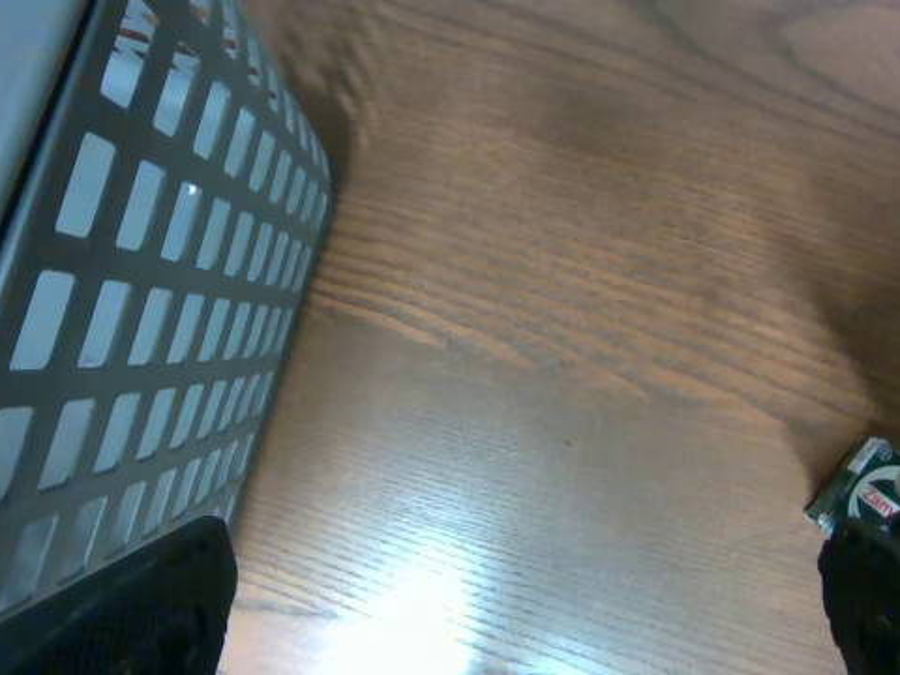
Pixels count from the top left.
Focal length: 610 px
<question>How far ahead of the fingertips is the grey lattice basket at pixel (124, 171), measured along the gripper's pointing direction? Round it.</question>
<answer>10 centimetres.</answer>
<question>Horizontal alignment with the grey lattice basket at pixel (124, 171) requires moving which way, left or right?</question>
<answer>Left.</answer>
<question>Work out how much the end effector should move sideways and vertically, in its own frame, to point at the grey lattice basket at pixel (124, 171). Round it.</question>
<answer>Left: 11 centimetres, then up: 4 centimetres.</answer>
